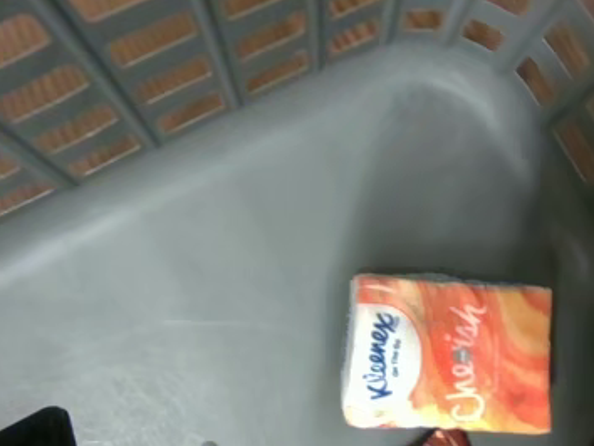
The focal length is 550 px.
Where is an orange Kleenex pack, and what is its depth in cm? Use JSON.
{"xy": [447, 361], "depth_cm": 19.1}
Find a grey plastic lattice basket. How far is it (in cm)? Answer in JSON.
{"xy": [566, 119], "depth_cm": 21.1}
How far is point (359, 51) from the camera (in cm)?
22.0
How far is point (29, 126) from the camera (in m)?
0.166
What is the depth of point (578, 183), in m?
0.222
